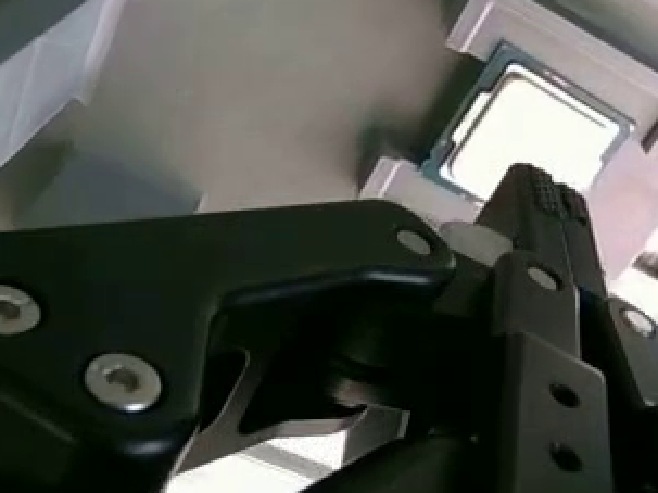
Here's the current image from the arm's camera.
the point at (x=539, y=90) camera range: 18.8 centimeters
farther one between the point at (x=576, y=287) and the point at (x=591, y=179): The point at (x=591, y=179)
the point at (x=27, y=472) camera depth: 7.5 centimeters
